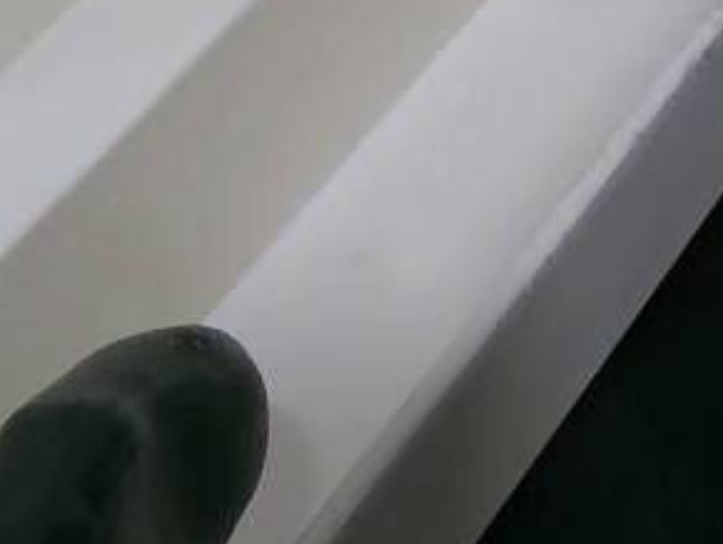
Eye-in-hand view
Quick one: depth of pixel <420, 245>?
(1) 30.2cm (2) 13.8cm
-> (2) 13.8cm
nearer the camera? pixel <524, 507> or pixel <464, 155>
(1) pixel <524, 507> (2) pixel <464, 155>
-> (1) pixel <524, 507>
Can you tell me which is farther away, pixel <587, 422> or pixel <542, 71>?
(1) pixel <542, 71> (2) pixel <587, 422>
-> (1) pixel <542, 71>
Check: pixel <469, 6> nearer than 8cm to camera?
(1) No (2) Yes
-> (1) No
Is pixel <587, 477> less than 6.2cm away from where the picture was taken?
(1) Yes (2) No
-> (2) No
